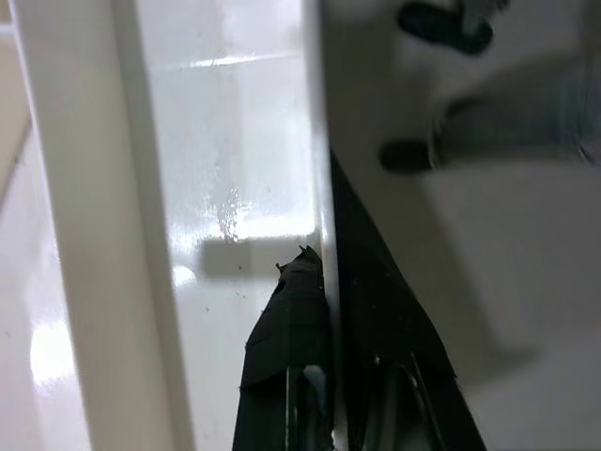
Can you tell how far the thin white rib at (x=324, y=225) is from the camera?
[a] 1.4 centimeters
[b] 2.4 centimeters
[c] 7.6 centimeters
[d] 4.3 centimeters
[c]
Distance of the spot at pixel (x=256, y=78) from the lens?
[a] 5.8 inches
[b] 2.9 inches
[a]
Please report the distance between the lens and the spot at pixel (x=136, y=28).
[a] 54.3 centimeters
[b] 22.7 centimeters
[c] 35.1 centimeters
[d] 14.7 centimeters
[d]
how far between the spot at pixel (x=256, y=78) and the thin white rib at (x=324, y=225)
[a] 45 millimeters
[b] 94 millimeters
[b]
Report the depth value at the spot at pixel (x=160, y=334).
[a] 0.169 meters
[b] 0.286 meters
[a]
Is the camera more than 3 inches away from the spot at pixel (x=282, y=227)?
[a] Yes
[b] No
[a]
